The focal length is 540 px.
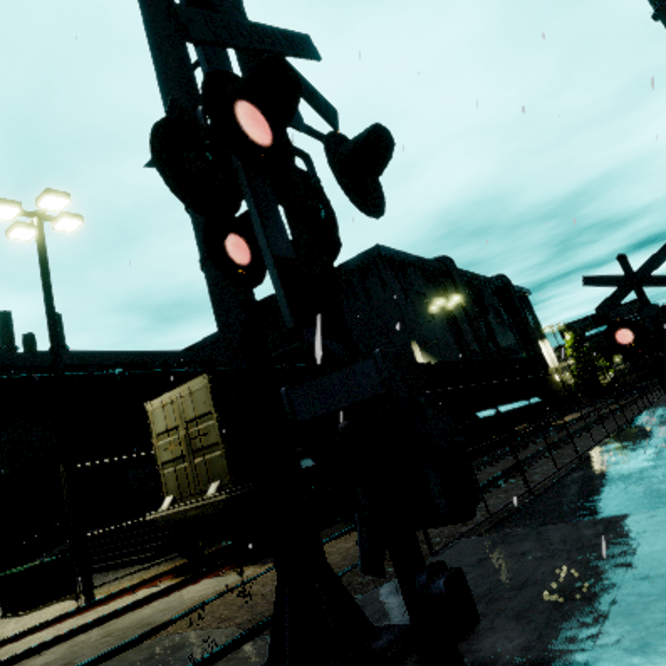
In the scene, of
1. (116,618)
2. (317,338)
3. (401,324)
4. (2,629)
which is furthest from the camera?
(401,324)

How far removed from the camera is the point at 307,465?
1412 cm

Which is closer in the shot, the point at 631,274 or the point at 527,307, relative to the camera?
the point at 631,274

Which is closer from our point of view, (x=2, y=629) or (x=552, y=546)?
(x=552, y=546)

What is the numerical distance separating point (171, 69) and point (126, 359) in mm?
27896

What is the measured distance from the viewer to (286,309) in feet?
10.2

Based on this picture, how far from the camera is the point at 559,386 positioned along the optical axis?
235 feet

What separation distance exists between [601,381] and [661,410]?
4876 centimetres

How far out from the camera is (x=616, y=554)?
549cm

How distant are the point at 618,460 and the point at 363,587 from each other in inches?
334

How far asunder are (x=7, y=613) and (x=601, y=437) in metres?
17.8

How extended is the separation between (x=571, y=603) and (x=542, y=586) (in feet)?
1.93

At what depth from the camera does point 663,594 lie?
4269 millimetres

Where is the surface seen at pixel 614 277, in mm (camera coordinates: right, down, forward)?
(3428, -738, 7059)

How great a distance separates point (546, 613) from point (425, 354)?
38681 mm

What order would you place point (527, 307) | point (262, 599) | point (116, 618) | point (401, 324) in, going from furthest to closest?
1. point (527, 307)
2. point (401, 324)
3. point (116, 618)
4. point (262, 599)

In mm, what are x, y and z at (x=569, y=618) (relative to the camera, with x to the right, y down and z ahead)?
(1646, 2007, 4274)

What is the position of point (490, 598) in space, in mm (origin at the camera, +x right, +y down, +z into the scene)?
(1339, 2304, 5179)

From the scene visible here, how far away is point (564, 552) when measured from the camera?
600 centimetres

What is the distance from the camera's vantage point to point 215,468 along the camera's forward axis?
1242 cm

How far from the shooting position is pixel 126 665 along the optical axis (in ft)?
20.1

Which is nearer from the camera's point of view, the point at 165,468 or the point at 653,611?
the point at 653,611

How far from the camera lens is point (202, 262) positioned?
16.7 ft
